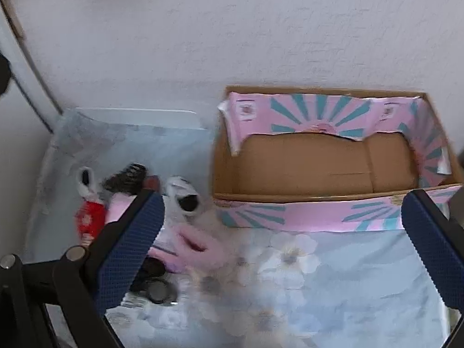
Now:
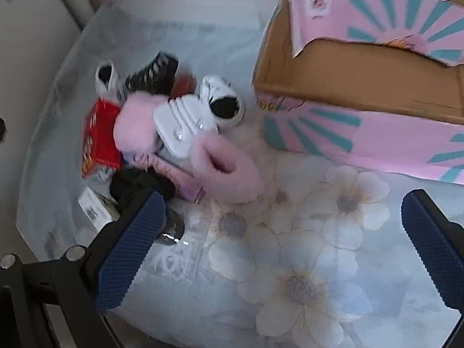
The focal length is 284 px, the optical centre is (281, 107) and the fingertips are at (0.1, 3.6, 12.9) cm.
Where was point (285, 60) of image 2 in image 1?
[227, 163]
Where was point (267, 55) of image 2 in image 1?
[215, 169]
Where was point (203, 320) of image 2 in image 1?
out of view
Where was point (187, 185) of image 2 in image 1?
[173, 262]
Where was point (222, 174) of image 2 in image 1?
[197, 252]
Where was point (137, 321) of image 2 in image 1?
out of view
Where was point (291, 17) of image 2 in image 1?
[228, 128]
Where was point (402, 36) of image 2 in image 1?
[315, 124]
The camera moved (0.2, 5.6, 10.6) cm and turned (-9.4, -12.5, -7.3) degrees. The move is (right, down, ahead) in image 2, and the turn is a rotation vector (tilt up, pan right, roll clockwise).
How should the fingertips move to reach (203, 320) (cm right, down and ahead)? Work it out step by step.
In image 1: out of view, so can't triangulate
Estimated depth ≈ 20.0 cm
Right of the camera ≈ -7.2 cm
Down from the camera ≈ 19.7 cm
From the fingertips = (right, down, depth) - fingertips = (-7.2, 19.7, 20.0) - (0.1, 3.6, 12.9) = (-7.3, 16.1, 7.1) cm
Is that point where the fingertips would close? no
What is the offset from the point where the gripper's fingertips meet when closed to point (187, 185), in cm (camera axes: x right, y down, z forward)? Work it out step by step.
In image 1: (173, 262)
Lens distortion: too large to triangulate
Estimated depth ≈ 26.0 cm
Right of the camera ≈ -9.2 cm
Down from the camera ≈ 7.7 cm
From the fingertips = (right, down, depth) - fingertips = (-9.2, 7.7, 26.0) - (0.1, 3.6, 12.9) = (-9.3, 4.1, 13.1) cm
Is that point where the fingertips would close? no
